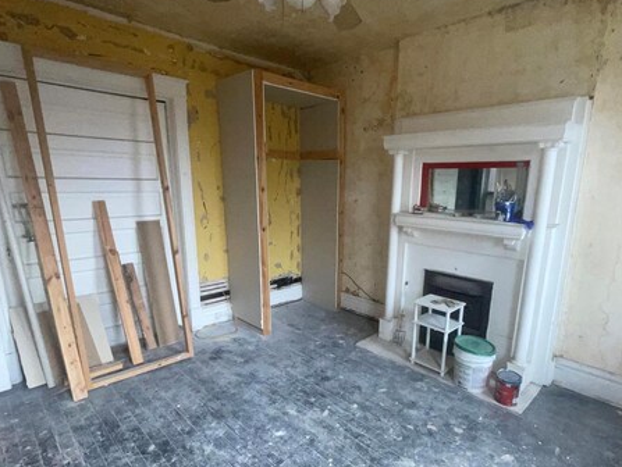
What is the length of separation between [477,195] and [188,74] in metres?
2.63

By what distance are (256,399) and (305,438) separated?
51 centimetres

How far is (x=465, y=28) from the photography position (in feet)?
8.97

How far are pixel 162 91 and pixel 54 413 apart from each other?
2.49 meters

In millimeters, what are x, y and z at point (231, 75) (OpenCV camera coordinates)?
(-706, -1415, 3473)

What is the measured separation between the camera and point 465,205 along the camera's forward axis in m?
2.72

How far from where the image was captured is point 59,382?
2.54 m

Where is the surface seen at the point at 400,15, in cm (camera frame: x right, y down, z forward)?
(65, -154, 268)

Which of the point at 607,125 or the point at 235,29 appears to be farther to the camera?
the point at 235,29

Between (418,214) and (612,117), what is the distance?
134 cm

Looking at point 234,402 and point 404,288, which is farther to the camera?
point 404,288

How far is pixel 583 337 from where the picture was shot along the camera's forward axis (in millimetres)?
2284

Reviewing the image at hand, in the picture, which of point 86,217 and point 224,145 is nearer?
point 86,217

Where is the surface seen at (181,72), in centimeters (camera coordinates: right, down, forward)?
(-109, -135, 328)

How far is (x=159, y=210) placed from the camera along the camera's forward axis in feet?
10.8

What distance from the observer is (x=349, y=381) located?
8.22 feet

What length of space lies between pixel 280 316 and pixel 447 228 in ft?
6.56

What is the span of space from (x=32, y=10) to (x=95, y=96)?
1.83 ft

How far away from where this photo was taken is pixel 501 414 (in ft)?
6.86

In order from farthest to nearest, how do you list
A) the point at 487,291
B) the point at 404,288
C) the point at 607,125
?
1. the point at 404,288
2. the point at 487,291
3. the point at 607,125

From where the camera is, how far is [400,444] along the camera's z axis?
1871 mm

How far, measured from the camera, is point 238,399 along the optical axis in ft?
7.66

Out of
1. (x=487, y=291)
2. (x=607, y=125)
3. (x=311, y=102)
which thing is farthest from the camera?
(x=311, y=102)
